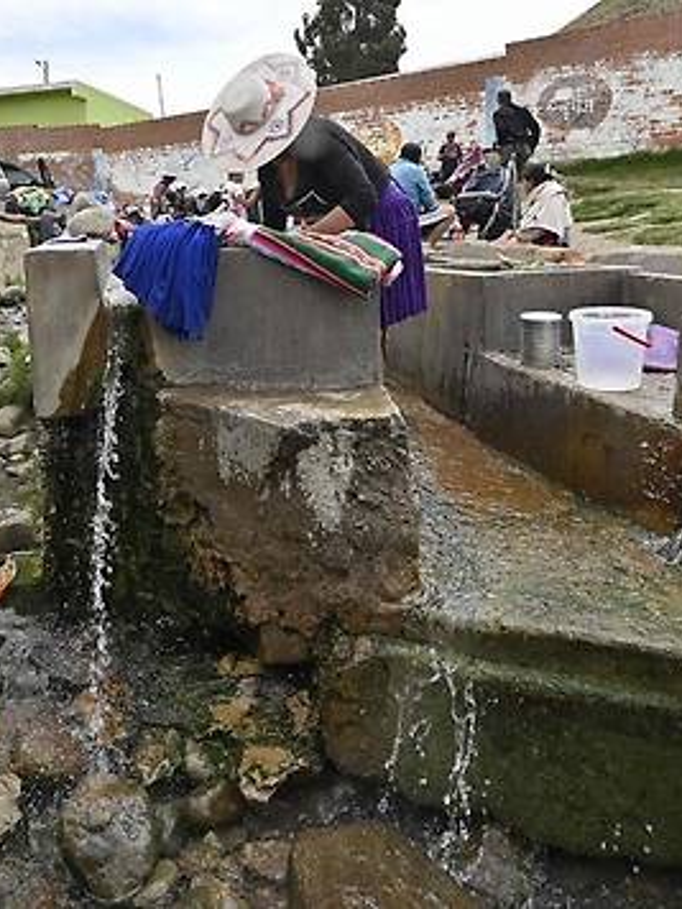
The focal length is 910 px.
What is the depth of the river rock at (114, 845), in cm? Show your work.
Edges: (109, 774), (109, 902)
True size ≈ 36.3 cm
Size in the image = 902 - 774 = 128 px
Depth = focal length · true size / size in the image = 910 · 36.3 / 128 = 258.1 cm
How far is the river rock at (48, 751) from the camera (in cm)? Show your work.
Edges: (10, 754), (86, 754)
True size ≈ 24.7 cm
Size in the image = 86 - 10 = 76 px
Depth = focal length · true size / size in the image = 910 · 24.7 / 76 = 295.8 cm
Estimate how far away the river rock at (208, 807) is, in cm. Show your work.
Edges: (183, 818), (242, 795)
True size ≈ 18.9 cm
Size in the image = √((242 - 183)² + (818 - 795)²) = 63 px
Depth = focal length · true size / size in the image = 910 · 18.9 / 63 = 273.0 cm
